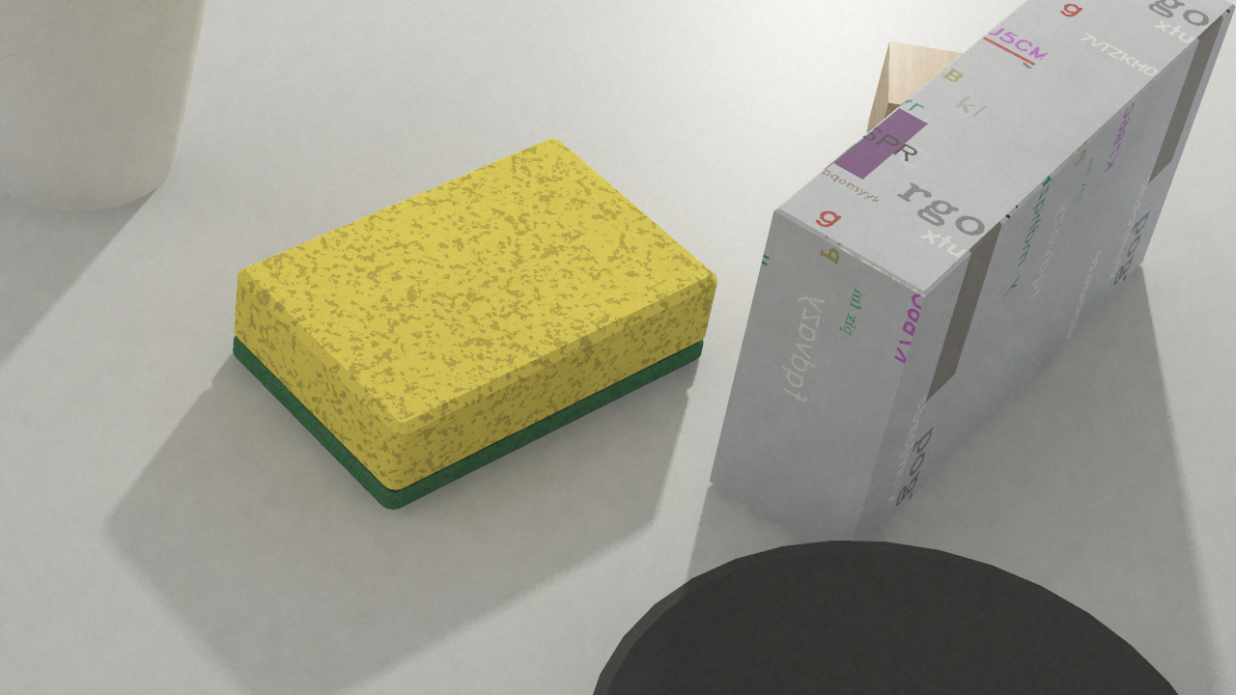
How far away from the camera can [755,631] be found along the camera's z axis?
2.084ft

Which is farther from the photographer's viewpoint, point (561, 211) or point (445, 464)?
point (561, 211)

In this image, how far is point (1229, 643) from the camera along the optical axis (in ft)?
2.212

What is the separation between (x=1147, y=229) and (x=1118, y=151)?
2.98 inches

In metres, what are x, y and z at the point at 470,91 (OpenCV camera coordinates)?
(-0.043, -0.074, 0.791)

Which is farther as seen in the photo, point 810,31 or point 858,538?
point 810,31

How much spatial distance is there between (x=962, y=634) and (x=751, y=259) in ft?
0.493

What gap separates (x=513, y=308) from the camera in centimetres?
68.2

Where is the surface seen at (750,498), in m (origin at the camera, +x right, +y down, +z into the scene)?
(0.033, 0.038, 0.682)

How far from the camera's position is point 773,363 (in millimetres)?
653

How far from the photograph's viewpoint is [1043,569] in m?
0.684

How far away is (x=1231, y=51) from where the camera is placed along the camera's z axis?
86.2 cm

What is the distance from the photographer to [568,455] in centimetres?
68.9

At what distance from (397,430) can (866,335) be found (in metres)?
0.113

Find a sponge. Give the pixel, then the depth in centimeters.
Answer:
(470,319), 67.7 centimeters

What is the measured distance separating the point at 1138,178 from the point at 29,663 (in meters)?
0.313

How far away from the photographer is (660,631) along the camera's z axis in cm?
62.1

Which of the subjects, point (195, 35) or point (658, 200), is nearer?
point (195, 35)
